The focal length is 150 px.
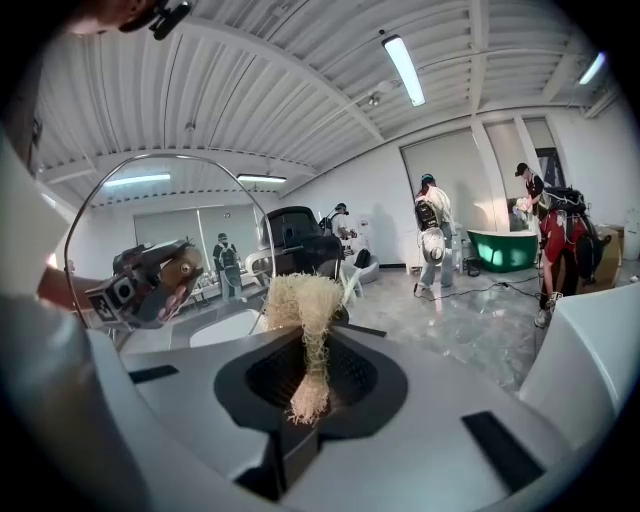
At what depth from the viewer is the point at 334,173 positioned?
3615 mm

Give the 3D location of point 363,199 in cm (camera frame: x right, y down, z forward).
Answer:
(101.7, -118.3, 323.2)

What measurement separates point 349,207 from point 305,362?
3655 mm

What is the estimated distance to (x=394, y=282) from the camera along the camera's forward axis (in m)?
2.319

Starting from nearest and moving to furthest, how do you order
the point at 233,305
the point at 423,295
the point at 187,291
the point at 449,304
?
the point at 187,291 < the point at 233,305 < the point at 449,304 < the point at 423,295

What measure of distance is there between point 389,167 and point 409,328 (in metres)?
2.957

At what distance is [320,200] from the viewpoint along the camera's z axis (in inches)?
158.25

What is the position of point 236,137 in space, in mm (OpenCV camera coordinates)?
(-1332, -1867, 1938)

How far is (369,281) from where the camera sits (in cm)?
258.7

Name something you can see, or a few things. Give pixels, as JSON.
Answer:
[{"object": "scrubber", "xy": [300, 300]}, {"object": "lid", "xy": [120, 220]}]

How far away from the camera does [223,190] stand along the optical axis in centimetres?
371.1

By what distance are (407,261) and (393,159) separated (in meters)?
2.069

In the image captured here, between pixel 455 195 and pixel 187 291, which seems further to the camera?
pixel 455 195

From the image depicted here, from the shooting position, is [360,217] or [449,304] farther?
[360,217]

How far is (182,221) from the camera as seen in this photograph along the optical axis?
3.050m

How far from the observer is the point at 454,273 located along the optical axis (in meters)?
1.927

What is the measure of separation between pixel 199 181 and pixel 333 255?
389.5 cm

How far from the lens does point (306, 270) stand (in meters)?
0.778
